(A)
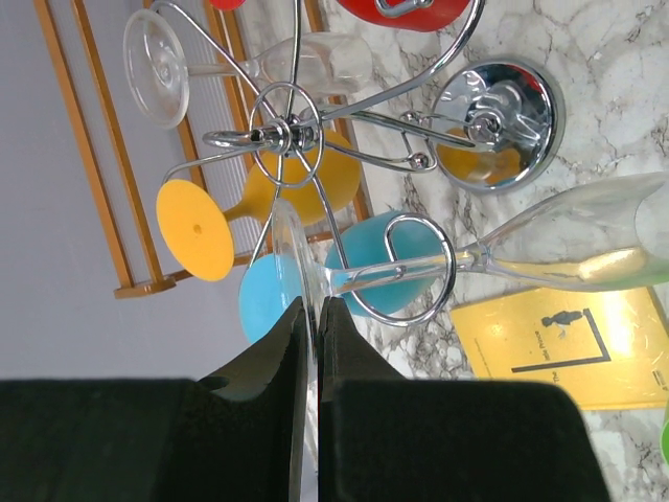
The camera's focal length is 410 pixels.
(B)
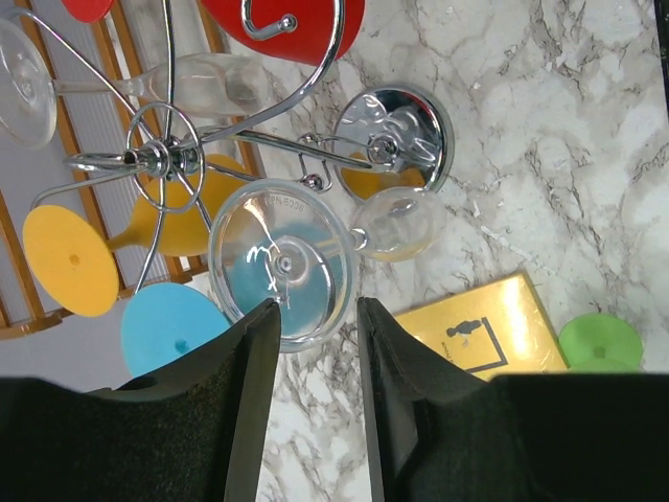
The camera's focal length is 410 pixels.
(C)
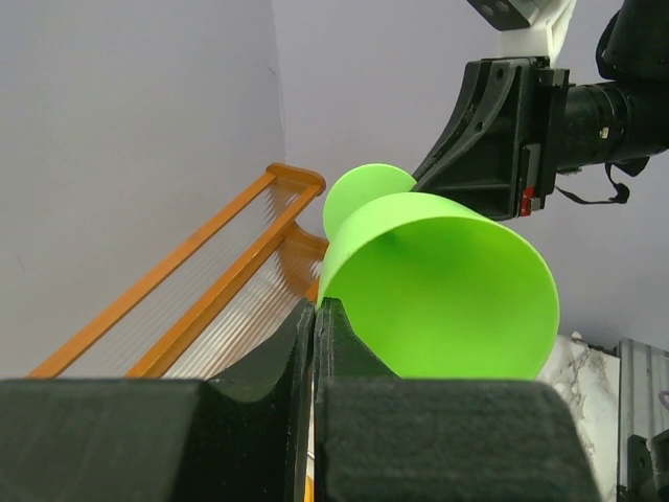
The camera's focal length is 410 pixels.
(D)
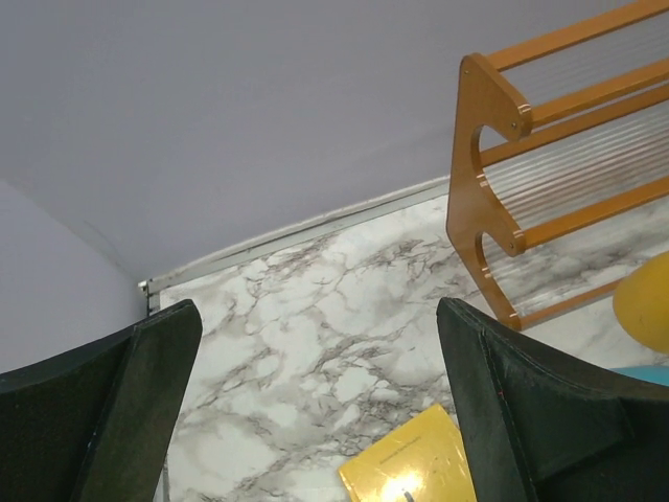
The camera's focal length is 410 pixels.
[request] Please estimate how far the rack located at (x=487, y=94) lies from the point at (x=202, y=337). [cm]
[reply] 50.4
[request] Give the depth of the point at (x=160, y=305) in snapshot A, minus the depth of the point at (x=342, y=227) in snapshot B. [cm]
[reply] 50.6
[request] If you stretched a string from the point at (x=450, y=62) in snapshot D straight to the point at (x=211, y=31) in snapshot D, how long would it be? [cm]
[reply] 30.3
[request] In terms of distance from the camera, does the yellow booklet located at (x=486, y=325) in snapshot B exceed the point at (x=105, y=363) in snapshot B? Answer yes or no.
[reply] no
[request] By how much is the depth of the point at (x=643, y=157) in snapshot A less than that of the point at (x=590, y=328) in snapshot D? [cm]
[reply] 15.3
